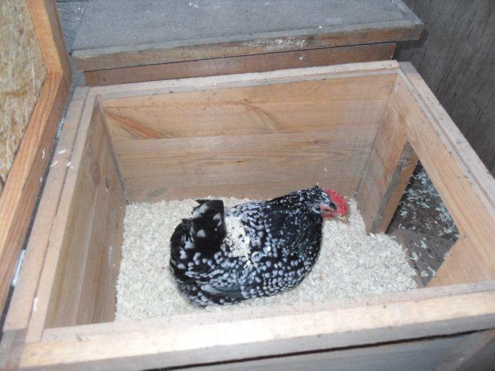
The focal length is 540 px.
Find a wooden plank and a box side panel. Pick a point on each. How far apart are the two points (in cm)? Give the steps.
Wooden plank: at (238, 48), depth ≈ 120.5 cm
Box side panel: at (242, 65), depth ≈ 124.7 cm
Gap across the image ≈ 3.0 cm
Depth gap = 124.7 - 120.5 = 4.2 cm
Total distance = sqrt(gap across the image^2 + depth gap^2) = sqrt(3.0^2 + 4.2^2) = 5.2 cm
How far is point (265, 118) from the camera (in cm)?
130.7
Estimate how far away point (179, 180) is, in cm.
142.9
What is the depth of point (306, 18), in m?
1.269
